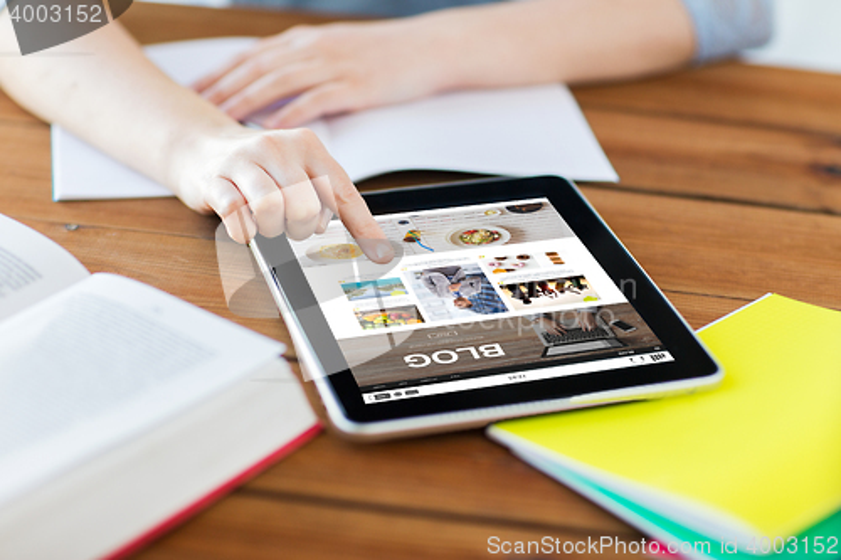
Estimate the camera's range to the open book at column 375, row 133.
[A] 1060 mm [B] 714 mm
[B]

